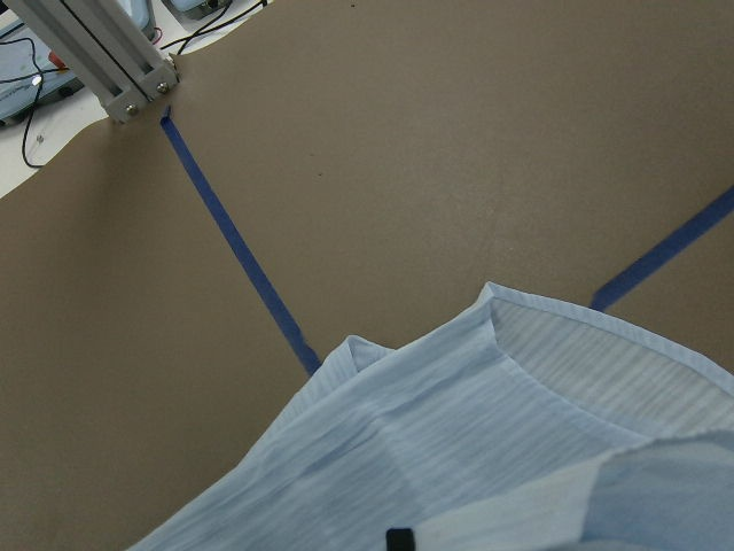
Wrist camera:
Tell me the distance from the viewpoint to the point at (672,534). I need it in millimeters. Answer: Its depth is about 203 mm.
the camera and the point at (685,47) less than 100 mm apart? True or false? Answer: False.
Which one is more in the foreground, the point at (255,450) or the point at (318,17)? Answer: It looks like the point at (255,450) is nearer.
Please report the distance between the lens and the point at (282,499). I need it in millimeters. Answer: Estimated at 264 mm.
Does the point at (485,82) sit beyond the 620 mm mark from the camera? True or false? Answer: False.
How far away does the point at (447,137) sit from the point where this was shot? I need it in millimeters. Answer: Roughly 347 mm.
